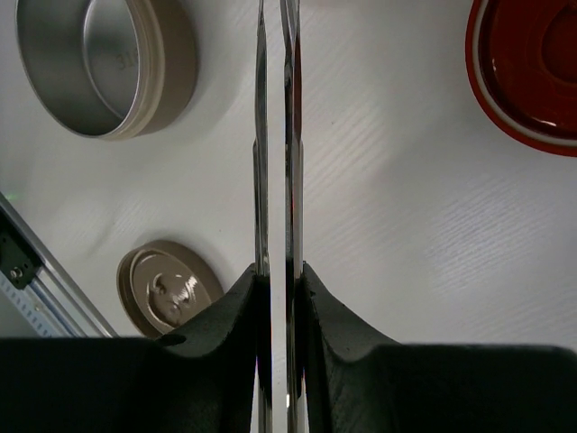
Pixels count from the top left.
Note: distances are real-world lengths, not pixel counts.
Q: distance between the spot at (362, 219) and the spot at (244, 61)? 0.132 m
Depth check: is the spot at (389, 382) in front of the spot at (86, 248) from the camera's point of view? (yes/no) Yes
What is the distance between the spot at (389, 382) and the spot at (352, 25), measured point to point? 0.213 m
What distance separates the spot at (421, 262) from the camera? 0.234 m
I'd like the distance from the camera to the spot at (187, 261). 0.306 m
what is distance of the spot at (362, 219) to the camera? 0.240 m
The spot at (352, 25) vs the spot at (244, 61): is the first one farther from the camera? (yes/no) No
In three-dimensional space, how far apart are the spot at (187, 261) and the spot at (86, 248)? 0.146 m
